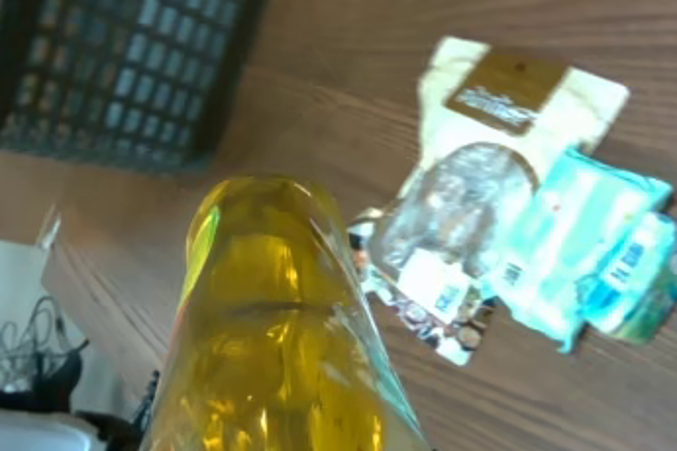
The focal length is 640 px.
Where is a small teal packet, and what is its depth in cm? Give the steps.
Location: (595, 199)
Opposite edges: (520, 321), (617, 169)
Apparent size = sqrt((617 - 520)^2 + (321 - 169)^2) = 180 px
Physical size ≈ 11.9 cm
Distance from the camera = focal length * physical size / apparent size = 640 * 11.9 / 180 = 42.3 cm
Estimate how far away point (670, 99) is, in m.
0.415
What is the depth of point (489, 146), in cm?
46.5
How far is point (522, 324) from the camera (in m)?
0.458
